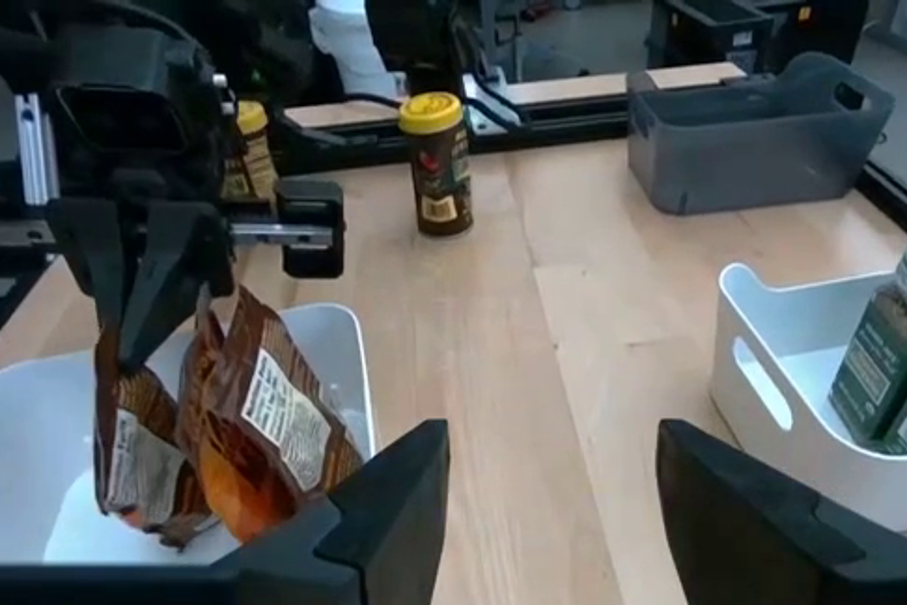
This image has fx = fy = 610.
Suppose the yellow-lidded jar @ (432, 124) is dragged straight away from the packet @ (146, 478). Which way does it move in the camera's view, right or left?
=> right
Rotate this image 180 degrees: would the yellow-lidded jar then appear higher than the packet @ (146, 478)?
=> no
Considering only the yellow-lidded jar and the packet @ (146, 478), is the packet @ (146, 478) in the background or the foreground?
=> the foreground
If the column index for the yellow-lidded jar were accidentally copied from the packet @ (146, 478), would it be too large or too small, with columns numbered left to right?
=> too small
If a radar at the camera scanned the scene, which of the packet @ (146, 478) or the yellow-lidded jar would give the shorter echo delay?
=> the packet
